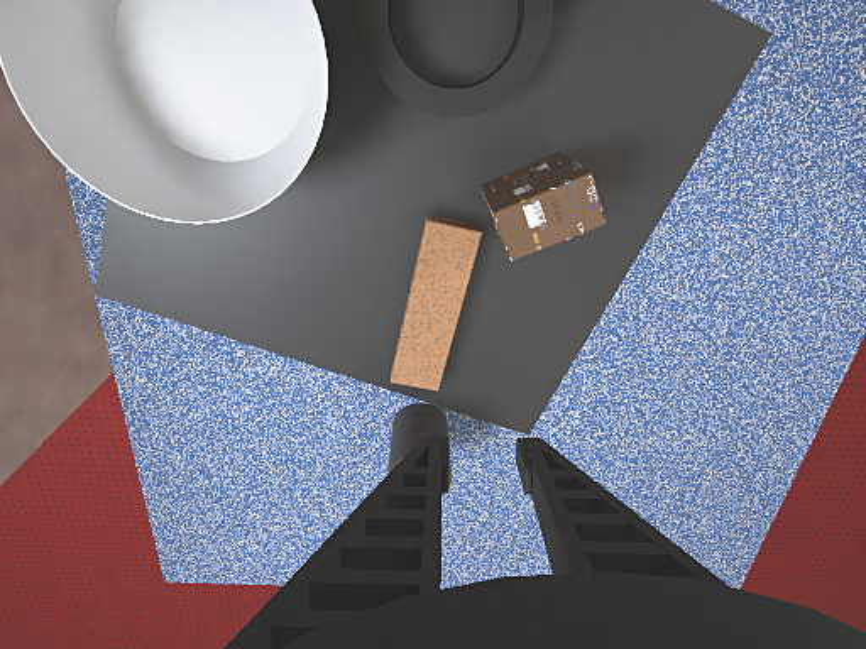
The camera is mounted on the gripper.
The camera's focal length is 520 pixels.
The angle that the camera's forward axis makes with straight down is 27 degrees.
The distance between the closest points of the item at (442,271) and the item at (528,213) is 1.0 cm.
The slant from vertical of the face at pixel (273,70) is 90 degrees.
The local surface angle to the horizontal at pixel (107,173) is 76 degrees.
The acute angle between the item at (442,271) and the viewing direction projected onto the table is 15 degrees.
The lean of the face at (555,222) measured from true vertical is 90 degrees.
